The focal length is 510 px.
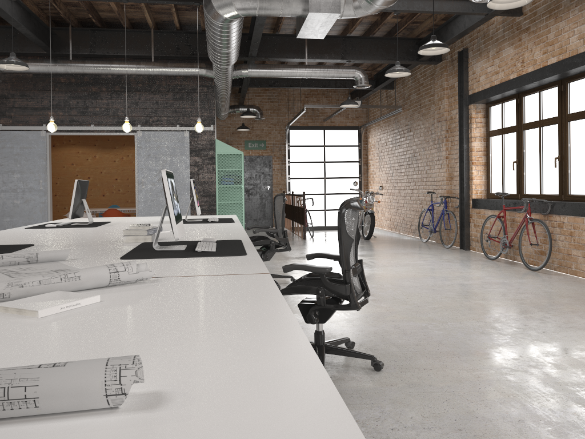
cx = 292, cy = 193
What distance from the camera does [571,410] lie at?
255 centimetres

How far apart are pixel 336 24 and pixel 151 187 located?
15.2 feet

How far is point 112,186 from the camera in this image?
14166 millimetres

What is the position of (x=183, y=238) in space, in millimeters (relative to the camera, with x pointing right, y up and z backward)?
(-829, -339, -3835)

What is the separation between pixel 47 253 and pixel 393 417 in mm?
1951

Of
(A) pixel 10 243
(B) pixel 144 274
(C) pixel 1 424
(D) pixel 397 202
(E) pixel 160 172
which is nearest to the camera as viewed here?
(C) pixel 1 424

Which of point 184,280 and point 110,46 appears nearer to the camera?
point 184,280

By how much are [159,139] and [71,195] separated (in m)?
5.98

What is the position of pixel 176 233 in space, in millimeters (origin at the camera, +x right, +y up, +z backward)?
(-669, -228, -2913)

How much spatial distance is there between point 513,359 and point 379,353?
0.87 meters

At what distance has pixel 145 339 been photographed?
1.26m

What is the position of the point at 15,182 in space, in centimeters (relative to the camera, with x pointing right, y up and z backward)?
(-496, 20, -906)

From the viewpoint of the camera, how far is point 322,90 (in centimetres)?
1498

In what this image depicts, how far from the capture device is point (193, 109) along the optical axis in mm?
9512

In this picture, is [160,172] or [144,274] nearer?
[144,274]

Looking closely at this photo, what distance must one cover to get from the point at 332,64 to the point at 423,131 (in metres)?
3.16

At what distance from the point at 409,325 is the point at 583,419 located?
5.77 feet

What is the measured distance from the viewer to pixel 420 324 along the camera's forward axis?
4174 millimetres

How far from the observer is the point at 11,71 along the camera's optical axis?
854 cm

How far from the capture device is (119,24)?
9413mm

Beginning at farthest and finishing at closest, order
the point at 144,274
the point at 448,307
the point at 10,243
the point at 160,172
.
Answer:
the point at 160,172 → the point at 448,307 → the point at 10,243 → the point at 144,274

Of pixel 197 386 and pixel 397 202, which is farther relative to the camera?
pixel 397 202

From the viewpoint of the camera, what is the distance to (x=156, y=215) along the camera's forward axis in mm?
9407
